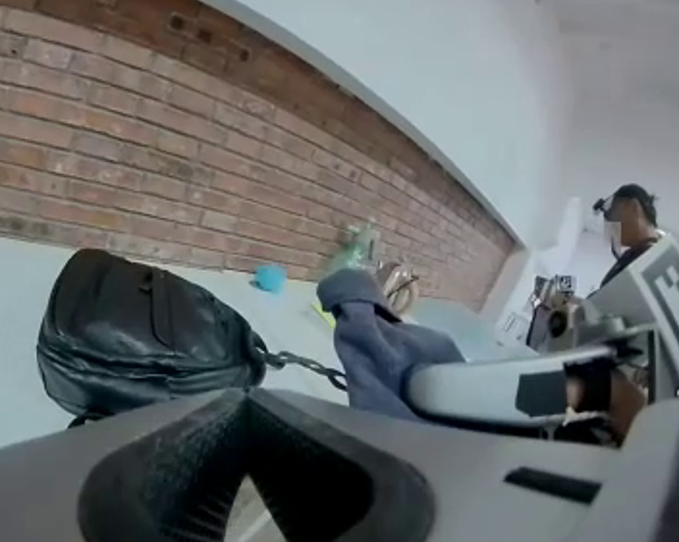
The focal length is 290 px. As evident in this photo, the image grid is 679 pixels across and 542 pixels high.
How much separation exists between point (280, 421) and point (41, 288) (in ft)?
1.996

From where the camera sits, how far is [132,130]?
20.49 inches

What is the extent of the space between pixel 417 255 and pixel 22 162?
5.613 ft

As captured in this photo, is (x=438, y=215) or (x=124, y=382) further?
(x=438, y=215)

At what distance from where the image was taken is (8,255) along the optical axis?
1.182ft

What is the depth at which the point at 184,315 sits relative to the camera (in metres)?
0.378

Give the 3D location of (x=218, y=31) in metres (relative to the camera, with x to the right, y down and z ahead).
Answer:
(-0.260, -0.610, 0.554)

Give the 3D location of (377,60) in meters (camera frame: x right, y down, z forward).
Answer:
(0.143, -0.594, 0.749)

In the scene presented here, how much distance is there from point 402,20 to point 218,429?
3.477 feet

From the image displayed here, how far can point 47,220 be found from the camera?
0.454 meters

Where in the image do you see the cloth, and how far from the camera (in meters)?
[379, 340], 0.158 meters

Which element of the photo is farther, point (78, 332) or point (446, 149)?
point (446, 149)

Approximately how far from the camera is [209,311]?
1.588 ft

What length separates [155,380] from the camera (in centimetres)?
27.6

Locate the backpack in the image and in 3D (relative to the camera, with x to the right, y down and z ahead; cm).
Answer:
(145, 336), at (-22.7, 8.5, 29.3)

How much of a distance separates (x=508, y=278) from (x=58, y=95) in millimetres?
3611

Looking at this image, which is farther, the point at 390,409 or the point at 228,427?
the point at 390,409

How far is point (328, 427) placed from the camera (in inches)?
3.21

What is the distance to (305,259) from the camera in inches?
43.09
